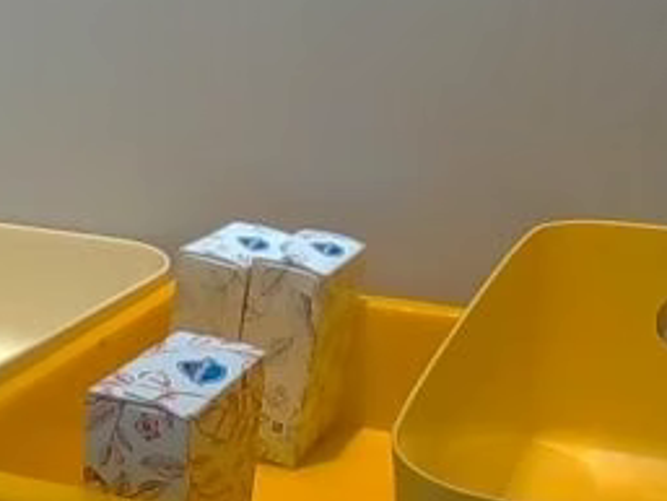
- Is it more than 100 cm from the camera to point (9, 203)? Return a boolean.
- false
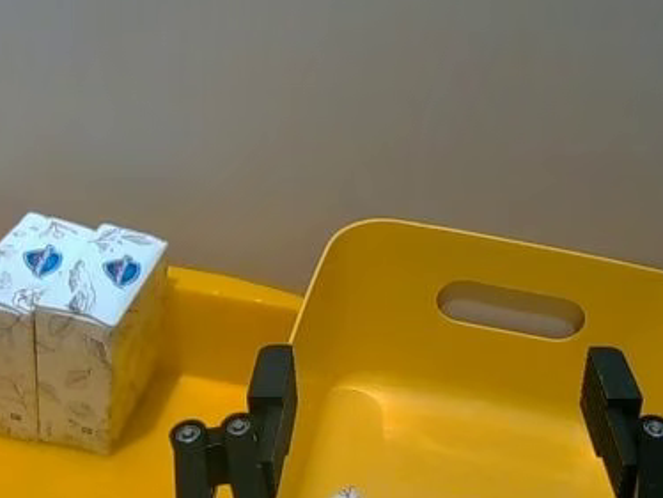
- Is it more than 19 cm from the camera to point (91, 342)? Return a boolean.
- true
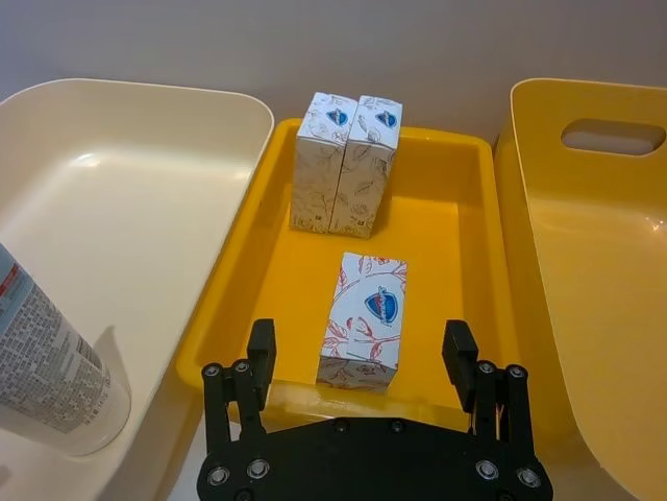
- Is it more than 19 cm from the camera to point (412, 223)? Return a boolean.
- true
